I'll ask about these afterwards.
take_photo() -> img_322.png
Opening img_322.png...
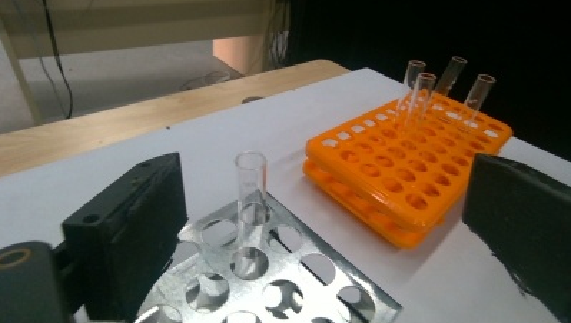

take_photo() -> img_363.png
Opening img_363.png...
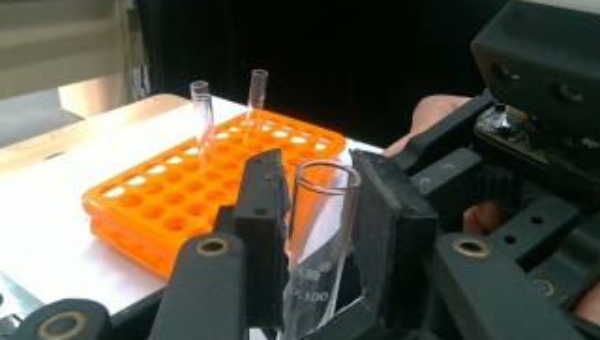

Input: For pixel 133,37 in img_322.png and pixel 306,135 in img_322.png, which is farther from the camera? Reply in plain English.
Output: Out of pixel 133,37 in img_322.png and pixel 306,135 in img_322.png, the one further from the camera is pixel 133,37 in img_322.png.
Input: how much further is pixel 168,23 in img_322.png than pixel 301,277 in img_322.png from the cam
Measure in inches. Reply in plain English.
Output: Compared with pixel 301,277 in img_322.png, pixel 168,23 in img_322.png is farther from the lens by 50.6 inches.
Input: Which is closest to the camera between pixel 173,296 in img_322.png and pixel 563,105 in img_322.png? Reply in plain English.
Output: In the comparison between pixel 173,296 in img_322.png and pixel 563,105 in img_322.png, the closer to the camera is pixel 173,296 in img_322.png.
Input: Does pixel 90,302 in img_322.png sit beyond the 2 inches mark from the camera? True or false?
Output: True
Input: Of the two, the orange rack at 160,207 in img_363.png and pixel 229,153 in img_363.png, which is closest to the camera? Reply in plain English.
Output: Depth-wise, of the orange rack at 160,207 in img_363.png and pixel 229,153 in img_363.png, the nearer is the orange rack at 160,207 in img_363.png.
